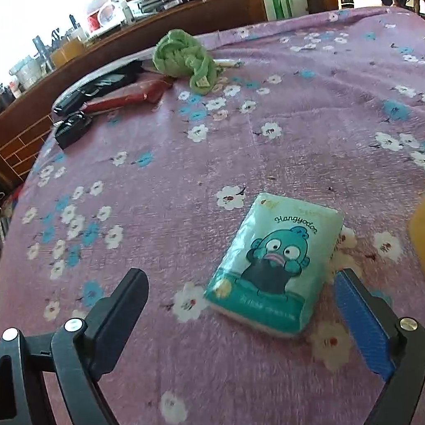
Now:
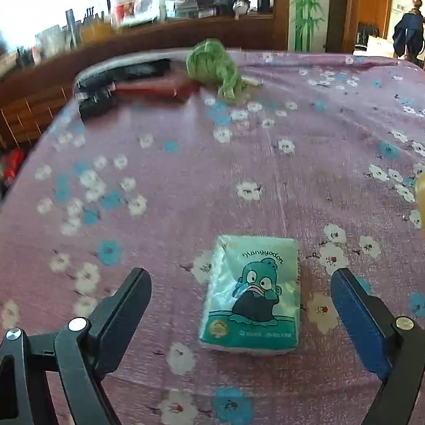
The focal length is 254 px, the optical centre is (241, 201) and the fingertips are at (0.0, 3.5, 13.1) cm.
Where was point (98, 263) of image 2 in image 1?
[83, 308]
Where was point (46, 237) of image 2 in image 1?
[37, 285]
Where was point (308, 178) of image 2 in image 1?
[302, 165]
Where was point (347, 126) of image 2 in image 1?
[342, 90]
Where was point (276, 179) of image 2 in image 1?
[262, 176]
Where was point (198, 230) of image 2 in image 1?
[177, 258]
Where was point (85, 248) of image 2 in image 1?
[71, 293]
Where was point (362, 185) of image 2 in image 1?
[369, 162]
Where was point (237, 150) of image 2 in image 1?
[215, 147]
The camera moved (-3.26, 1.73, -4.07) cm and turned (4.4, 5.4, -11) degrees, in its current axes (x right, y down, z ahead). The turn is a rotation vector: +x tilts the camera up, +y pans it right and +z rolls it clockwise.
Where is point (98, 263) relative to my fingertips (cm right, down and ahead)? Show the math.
Match in image 1: (83, 308)
Lens distortion: too large to triangulate
Estimated depth ≈ 17.5 cm
Right of the camera ≈ -11.4 cm
Down from the camera ≈ 4.9 cm
From the fingertips = (right, down, depth) - fingertips = (-11.4, 4.9, 17.5) - (0.0, 3.5, 13.1) = (-11.4, 1.4, 4.4) cm
Would closing now pinch that exact spot? no
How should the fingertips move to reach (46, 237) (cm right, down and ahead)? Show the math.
Match in image 1: (37, 285)
Lens distortion: too large to triangulate
Estimated depth ≈ 18.8 cm
Right of the camera ≈ -18.7 cm
Down from the camera ≈ 3.5 cm
From the fingertips = (right, down, depth) - fingertips = (-18.7, 3.5, 18.8) - (0.0, 3.5, 13.1) = (-18.7, 0.0, 5.7) cm
Would closing now pinch that exact spot? no
